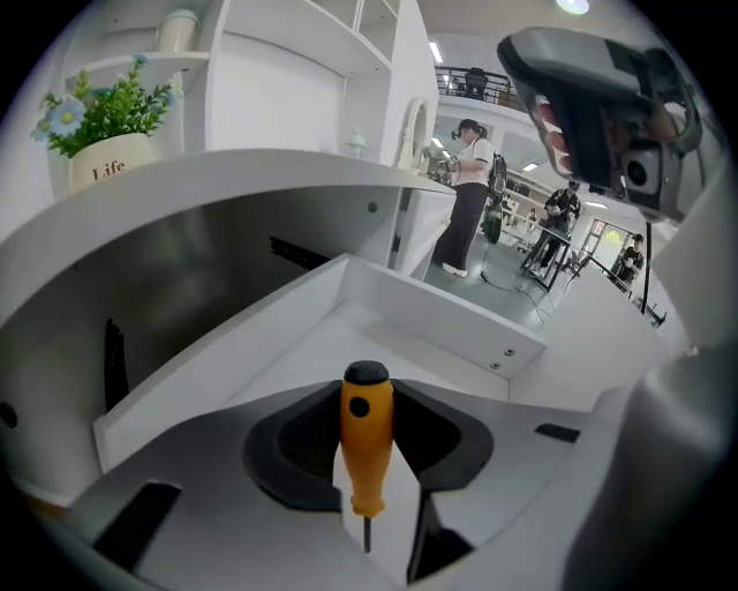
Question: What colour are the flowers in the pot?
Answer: The flowers are light blue.

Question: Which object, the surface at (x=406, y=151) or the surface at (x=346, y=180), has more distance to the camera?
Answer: The surface at (x=406, y=151).

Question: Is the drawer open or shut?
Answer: The drawer is open.

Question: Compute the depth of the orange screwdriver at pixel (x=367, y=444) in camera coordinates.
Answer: 7.3 cm.

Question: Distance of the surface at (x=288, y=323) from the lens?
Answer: 18.6 cm.

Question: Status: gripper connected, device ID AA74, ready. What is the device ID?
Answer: AA74

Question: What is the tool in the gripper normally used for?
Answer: Turning screws

